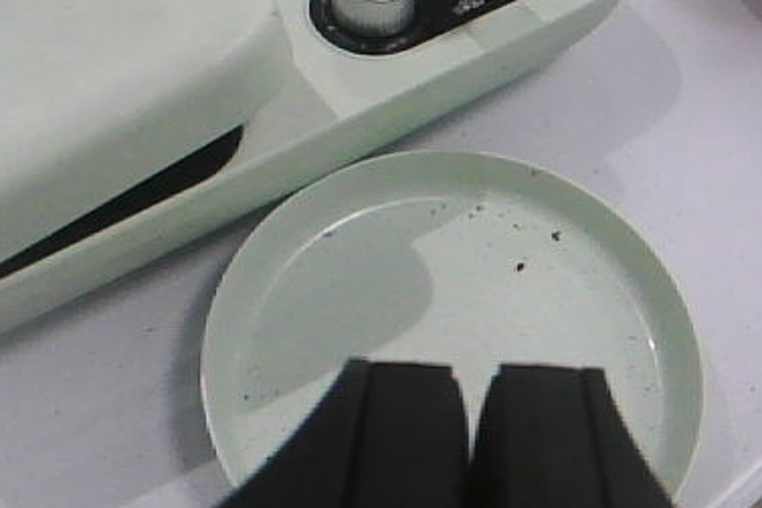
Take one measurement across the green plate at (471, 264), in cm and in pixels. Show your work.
True size ≈ 18.4 cm
Opposite edges: (209, 315), (690, 324)
Apparent size = √((690 − 209)² + (324 − 315)²) = 481 px
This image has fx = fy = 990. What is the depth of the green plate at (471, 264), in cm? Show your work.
Depth = focal length × true size / apparent size = 990 × 18.4 / 481 = 37.9 cm
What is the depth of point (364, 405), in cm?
10.5
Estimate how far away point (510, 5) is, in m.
0.418
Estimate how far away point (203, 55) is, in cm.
31.3
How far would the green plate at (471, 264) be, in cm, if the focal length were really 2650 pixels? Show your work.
Depth = focal length × true size / apparent size = 2650 × 18.4 / 481 = 101.4 cm
